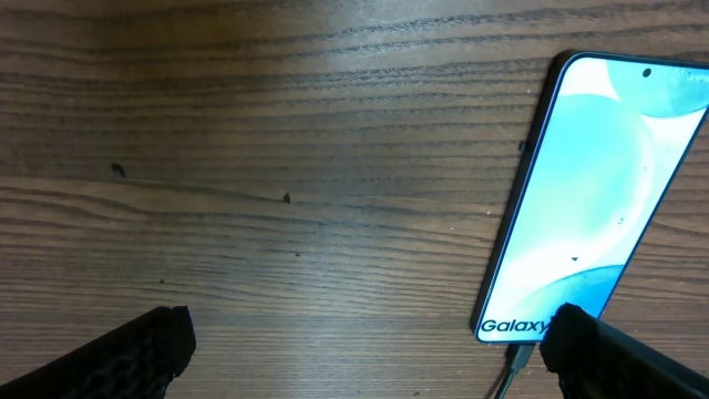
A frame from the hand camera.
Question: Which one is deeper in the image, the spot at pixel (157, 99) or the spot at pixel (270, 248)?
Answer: Of the spot at pixel (270, 248) and the spot at pixel (157, 99), the one sitting further away is the spot at pixel (270, 248).

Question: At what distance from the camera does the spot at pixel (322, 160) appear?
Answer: Relative to the camera, the spot at pixel (322, 160) sits at a depth of 15.3 centimetres.

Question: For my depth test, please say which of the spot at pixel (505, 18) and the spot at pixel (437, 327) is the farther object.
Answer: As for the spot at pixel (505, 18) and the spot at pixel (437, 327), the farther away is the spot at pixel (437, 327).

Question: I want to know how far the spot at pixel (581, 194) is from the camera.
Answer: The spot at pixel (581, 194) has a depth from the camera of 16.8 centimetres.

